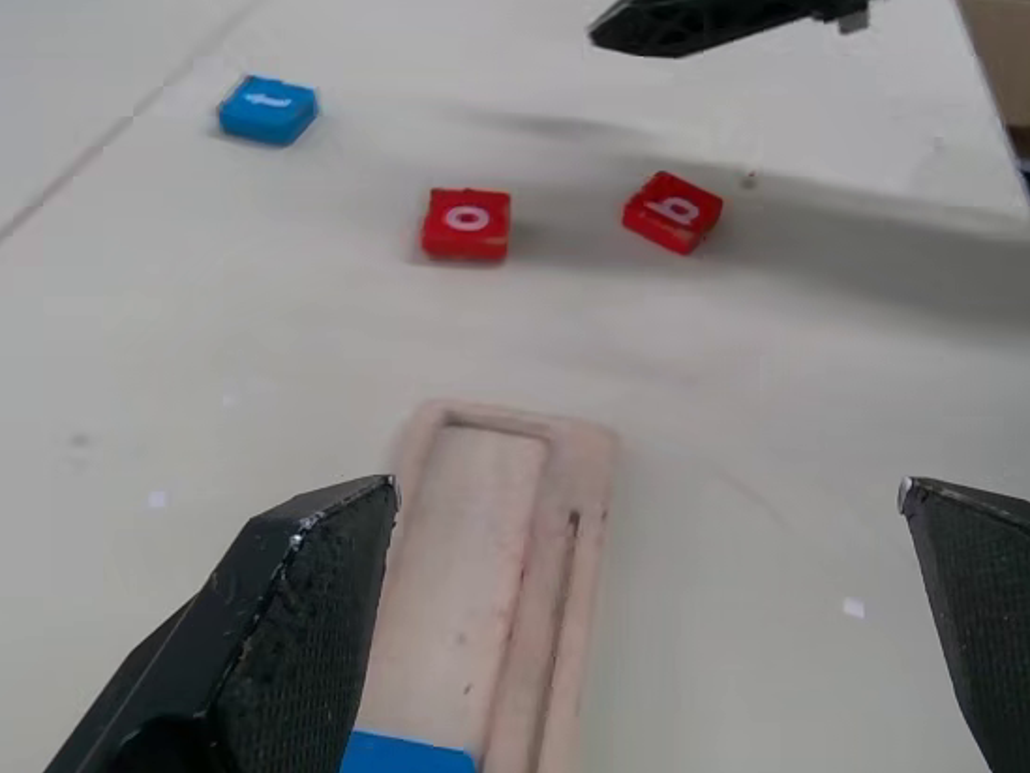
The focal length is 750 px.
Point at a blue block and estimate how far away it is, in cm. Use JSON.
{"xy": [269, 109], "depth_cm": 29.1}
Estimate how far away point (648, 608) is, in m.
0.19
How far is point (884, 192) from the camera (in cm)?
32.5
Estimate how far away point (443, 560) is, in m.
0.19
